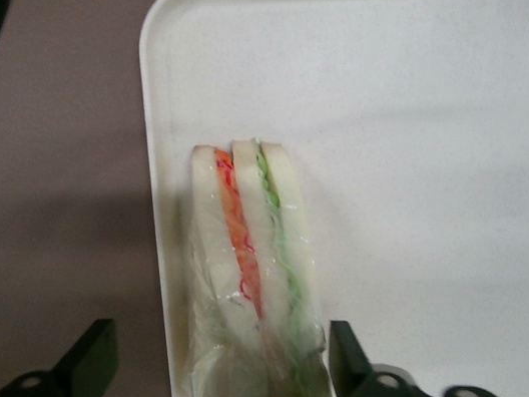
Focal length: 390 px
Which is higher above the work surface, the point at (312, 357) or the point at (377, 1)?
The point at (312, 357)
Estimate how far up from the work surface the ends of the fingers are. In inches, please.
About 2.3 in
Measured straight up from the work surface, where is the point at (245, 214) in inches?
About 1.3 in
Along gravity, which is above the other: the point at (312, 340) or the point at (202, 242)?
The point at (312, 340)
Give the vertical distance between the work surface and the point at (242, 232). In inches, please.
About 1.6 in
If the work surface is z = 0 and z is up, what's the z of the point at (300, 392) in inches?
About 3.5 in
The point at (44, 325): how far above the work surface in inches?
About 0.0 in
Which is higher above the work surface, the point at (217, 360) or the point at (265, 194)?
The point at (217, 360)
